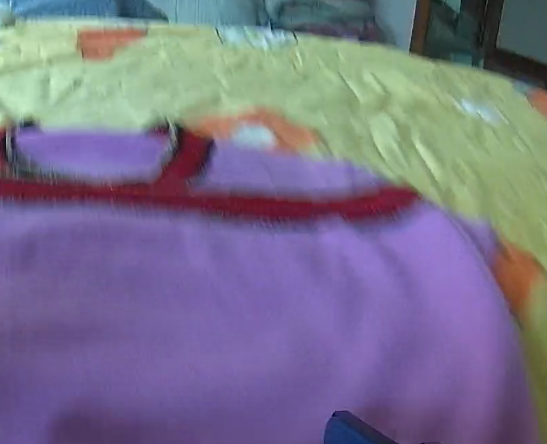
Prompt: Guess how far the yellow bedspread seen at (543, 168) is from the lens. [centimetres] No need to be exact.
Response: ~40 centimetres

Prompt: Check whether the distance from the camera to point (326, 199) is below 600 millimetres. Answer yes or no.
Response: yes

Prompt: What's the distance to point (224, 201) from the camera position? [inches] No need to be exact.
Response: ~11 inches

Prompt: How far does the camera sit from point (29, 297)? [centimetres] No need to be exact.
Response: ~20 centimetres

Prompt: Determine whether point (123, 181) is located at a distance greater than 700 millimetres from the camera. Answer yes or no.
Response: no

